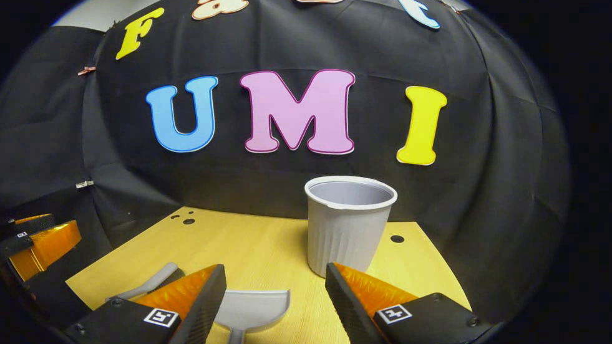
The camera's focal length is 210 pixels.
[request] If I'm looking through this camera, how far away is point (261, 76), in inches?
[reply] Estimated at 18.1 inches.
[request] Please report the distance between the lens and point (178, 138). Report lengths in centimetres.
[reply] Depth: 53.4 centimetres.
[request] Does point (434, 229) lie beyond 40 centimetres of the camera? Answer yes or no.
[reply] Yes
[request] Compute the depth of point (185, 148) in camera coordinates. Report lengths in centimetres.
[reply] About 54.8 centimetres.
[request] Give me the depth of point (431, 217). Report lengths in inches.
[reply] Its depth is about 23.9 inches.
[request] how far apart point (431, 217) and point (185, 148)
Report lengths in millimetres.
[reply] I'd say 888 millimetres.
